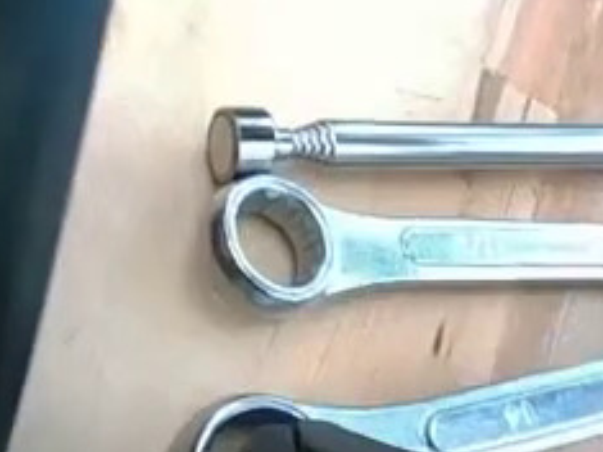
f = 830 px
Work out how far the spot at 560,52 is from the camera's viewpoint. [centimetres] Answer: 13.7 cm
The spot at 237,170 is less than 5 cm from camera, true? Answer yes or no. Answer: no
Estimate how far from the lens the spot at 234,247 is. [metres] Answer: 0.103 m
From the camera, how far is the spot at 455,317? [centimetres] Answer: 11.6 cm
